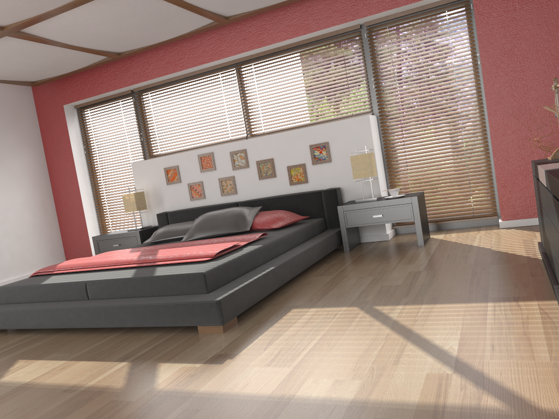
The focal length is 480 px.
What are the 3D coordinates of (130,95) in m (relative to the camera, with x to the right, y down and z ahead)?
(-1.85, -1.42, 6.01)

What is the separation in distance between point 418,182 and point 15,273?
482 cm

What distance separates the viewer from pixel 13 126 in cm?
609

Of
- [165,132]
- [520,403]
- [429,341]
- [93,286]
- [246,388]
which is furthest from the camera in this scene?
[165,132]

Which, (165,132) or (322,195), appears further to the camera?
(165,132)

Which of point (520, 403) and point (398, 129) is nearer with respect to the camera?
point (520, 403)

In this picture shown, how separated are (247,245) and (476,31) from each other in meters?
2.71

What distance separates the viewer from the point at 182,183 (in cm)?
549

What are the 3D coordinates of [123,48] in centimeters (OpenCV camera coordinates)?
(-167, -171, 516)

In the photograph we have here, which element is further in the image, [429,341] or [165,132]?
[165,132]

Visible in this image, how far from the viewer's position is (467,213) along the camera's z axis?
179 inches

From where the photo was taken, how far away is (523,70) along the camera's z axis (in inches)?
159

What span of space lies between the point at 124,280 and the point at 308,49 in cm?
313

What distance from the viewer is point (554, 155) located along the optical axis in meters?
3.00

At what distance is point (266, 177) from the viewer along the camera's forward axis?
504cm

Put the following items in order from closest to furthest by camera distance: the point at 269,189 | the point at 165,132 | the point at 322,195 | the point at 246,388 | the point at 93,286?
the point at 246,388, the point at 93,286, the point at 322,195, the point at 269,189, the point at 165,132

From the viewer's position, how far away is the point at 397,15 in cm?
455

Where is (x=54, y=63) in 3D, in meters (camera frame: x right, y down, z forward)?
(-2.39, -1.55, 5.15)

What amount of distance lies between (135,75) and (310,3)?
2.26m

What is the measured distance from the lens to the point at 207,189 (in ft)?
17.6

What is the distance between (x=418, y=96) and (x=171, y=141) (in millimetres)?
2945

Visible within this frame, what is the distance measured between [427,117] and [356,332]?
2.93 metres

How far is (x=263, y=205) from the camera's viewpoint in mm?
4899
